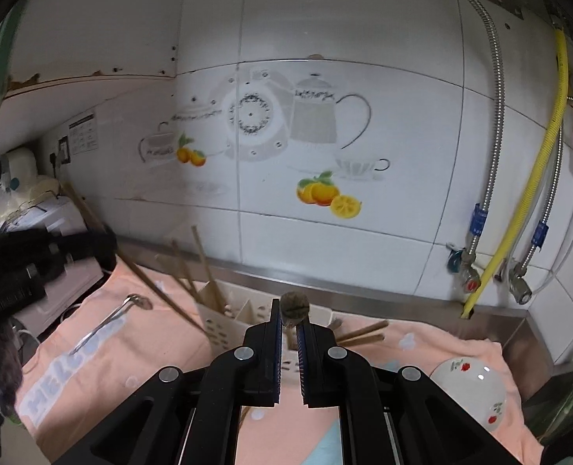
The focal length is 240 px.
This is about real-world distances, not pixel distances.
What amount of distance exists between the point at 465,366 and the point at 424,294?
0.184 meters

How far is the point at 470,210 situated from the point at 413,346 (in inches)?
10.80

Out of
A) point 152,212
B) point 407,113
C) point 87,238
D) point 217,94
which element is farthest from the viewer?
point 152,212

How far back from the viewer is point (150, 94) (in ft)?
1.146

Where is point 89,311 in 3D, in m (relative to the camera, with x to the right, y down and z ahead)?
(-0.459, 0.175, 0.397)

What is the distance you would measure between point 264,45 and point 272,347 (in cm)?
37.5

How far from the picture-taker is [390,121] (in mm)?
283

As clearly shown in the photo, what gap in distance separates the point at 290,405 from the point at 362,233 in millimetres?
299

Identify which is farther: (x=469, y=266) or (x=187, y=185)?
(x=187, y=185)

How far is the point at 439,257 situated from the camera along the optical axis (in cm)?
34.3

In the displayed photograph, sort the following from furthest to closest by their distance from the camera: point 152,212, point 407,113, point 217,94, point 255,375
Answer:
point 152,212 → point 217,94 → point 407,113 → point 255,375

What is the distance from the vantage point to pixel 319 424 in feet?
0.911

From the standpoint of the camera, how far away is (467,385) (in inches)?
11.30

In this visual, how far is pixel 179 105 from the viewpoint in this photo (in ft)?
1.141

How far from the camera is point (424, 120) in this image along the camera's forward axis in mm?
266

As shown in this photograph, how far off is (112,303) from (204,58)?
539 mm

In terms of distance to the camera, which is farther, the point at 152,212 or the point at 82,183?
the point at 82,183

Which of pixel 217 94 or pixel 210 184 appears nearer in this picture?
pixel 217 94

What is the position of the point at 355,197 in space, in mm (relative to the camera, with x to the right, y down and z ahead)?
(102, -53, 345)

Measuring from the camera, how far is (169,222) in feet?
1.538

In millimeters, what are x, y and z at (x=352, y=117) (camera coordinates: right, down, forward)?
(90, -159, 296)

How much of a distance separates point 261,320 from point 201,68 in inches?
16.88

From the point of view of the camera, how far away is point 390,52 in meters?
0.236
